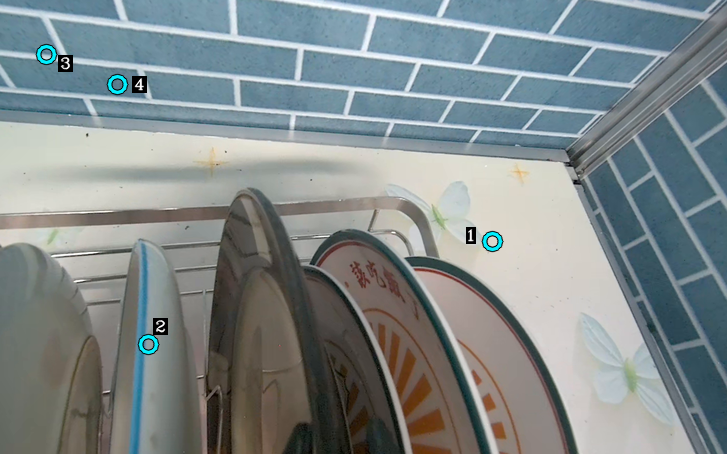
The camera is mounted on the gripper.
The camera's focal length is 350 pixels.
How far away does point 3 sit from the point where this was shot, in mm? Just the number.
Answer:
306
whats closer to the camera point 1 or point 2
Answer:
point 2
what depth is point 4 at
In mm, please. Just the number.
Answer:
343
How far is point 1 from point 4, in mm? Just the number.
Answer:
431
